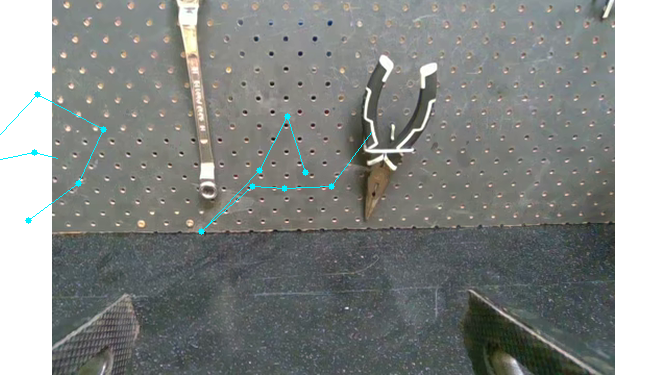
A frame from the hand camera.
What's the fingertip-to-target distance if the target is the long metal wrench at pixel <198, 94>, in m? 0.258 meters.
